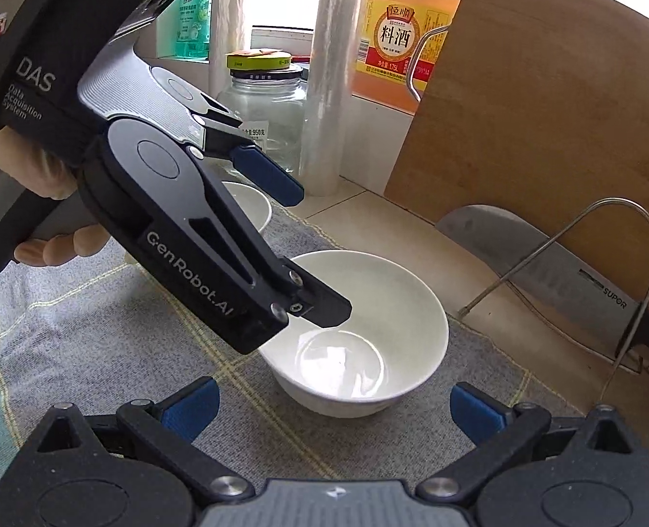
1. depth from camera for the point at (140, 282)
268 mm.
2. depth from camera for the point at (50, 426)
61 mm.
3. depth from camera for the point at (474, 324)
270 mm.
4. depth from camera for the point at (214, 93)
427 mm.
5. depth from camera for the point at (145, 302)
252 mm.
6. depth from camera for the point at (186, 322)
241 mm.
